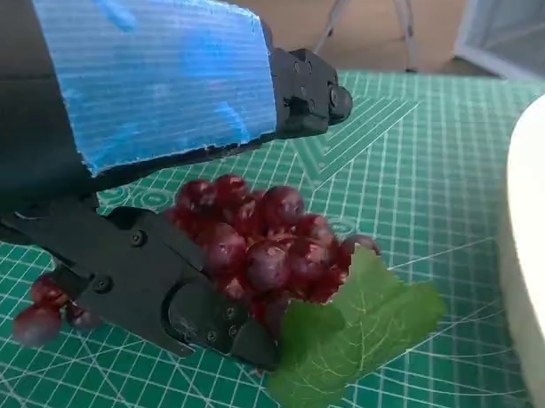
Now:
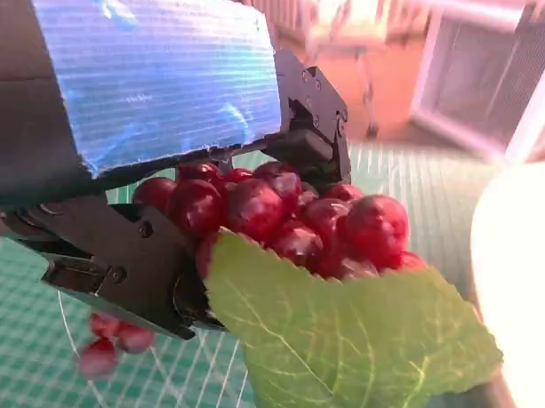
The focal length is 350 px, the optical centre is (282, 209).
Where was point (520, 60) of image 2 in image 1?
out of view
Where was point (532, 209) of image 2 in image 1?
out of view
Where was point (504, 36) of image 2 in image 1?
out of view
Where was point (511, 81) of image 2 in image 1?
out of view
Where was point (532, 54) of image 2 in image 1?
out of view
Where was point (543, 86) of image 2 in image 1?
out of view
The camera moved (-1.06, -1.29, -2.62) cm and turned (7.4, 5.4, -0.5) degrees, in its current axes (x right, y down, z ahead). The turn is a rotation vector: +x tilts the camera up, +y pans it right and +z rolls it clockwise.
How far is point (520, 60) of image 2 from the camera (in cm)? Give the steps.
Same point in image 1: out of view, so can't triangulate
Depth by eye ≈ 153.7 cm
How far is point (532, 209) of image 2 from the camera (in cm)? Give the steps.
Same point in image 1: out of view, so can't triangulate
Depth by eye ≈ 22.4 cm
